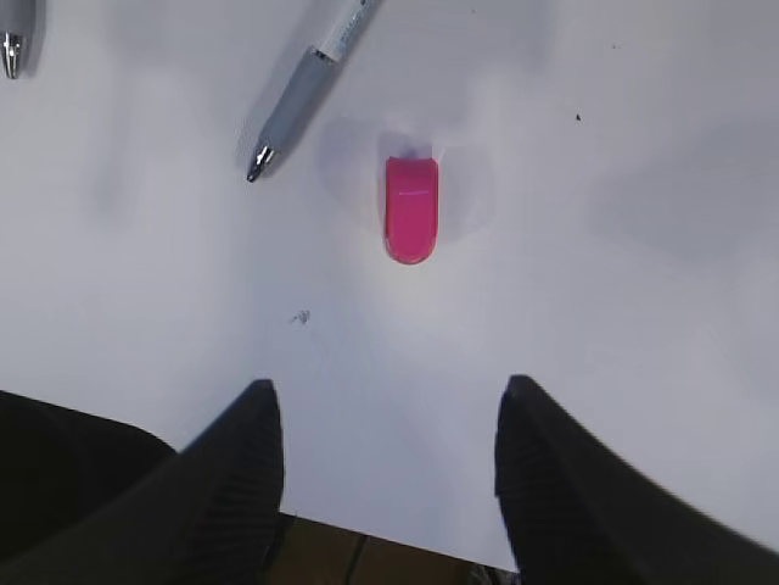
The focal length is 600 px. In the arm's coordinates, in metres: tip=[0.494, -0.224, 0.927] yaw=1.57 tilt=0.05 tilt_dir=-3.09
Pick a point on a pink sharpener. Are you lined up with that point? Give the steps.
Pink sharpener: at (412, 179)
Where the gripper would land: (381, 237)
Error right in the image ≈ 0.011 m
Error up in the image ≈ 0.019 m
Image right, in the arm's axes = (cos(yaw), sin(yaw)) = (cos(1.57), sin(1.57)) = (0.001, 1.000)
Image up, in the arm's axes = (-sin(yaw), cos(yaw)) = (-1.000, 0.001)
Move = error right × image right + error up × image up = 0.011 × (0.001, 1.000) + 0.019 × (-1.000, 0.001) = (-0.019, 0.011) m
Goal = tip + move = (0.494, -0.224) + (-0.019, 0.011) = (0.475, -0.213) m
Distance to move = √((-0.019)² + 0.011²) = 0.022 m
Lined up (within 0.02 m)? 0.022 ≥ 0.02, so no
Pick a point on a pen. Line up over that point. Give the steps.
Pen: at (318, 67)
Where the gripper would land: (381, 237)
Error right in the image ≈ -0.023 m
Error up in the image ≈ 0.056 m
Image right, in the arm's axes = (cos(yaw), sin(yaw)) = (cos(1.57), sin(1.57)) = (0.001, 1.000)
Image up, in the arm's axes = (-sin(yaw), cos(yaw)) = (-1.000, 0.001)
Move = error right × image right + error up × image up = -0.023 × (0.001, 1.000) + 0.056 × (-1.000, 0.001) = (-0.056, -0.023) m
Goal = tip + move = (0.494, -0.224) + (-0.056, -0.023) = (0.438, -0.247) m
Distance to move = √((-0.056)² + (-0.023)²) = 0.061 m
Lined up before moving (within 0.02 m)? 0.061 ≥ 0.02, so no
